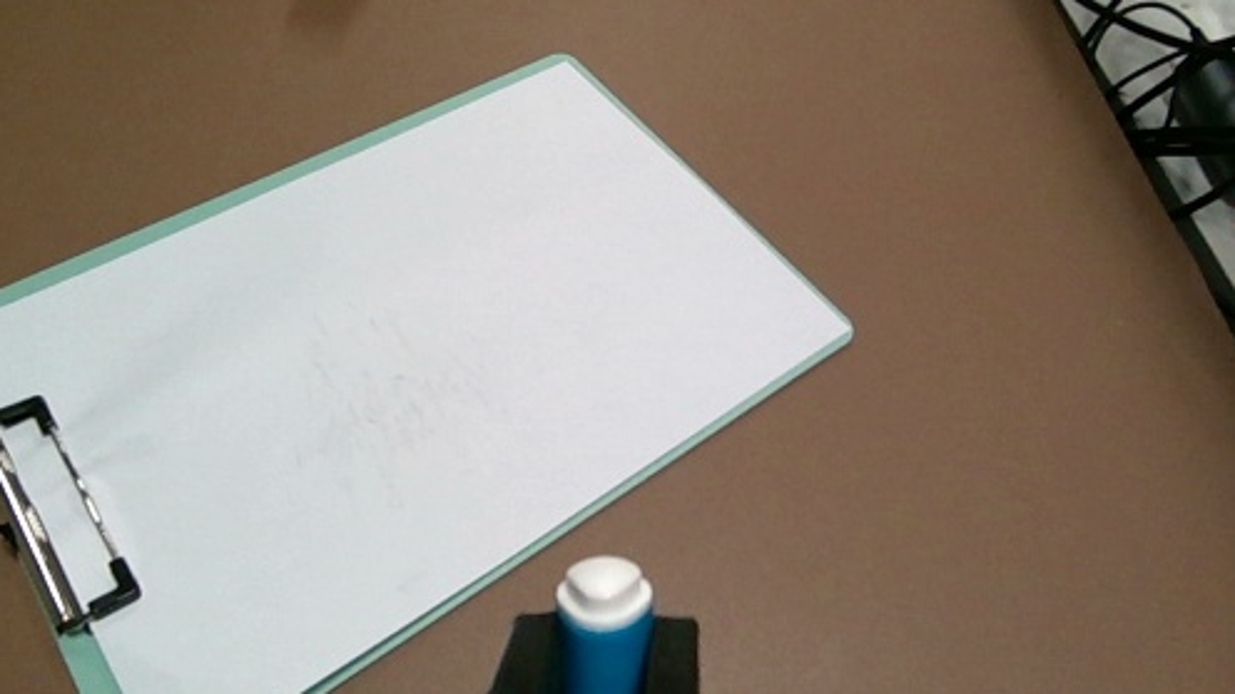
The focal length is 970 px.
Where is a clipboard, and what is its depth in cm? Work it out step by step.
Position in the image: (349, 386)
Edge pixels: (29, 564), (757, 234)
Span in the image = sqrt((757 - 29)**2 + (564 - 234)**2) = 799 px
Physical span ~ 30.7 cm
Depth = focal length * physical span / span in the image = 970 * 30.7 / 799 = 37.3 cm
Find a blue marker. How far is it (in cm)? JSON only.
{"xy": [603, 598], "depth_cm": 14.5}
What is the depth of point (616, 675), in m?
0.146
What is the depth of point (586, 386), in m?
0.386
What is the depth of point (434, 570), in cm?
33.6
